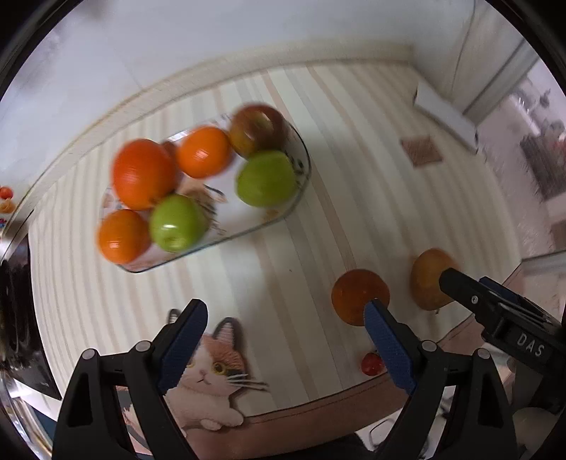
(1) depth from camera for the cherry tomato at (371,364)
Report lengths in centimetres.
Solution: 19.1
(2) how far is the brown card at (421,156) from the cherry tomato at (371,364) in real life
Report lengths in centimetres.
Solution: 28.9
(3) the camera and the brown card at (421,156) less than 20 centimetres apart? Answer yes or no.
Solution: no
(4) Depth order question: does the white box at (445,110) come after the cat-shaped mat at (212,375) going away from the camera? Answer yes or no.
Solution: yes
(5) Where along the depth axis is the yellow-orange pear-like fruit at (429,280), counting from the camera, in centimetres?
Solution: 18.0
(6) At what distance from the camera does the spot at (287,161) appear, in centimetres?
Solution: 19.5
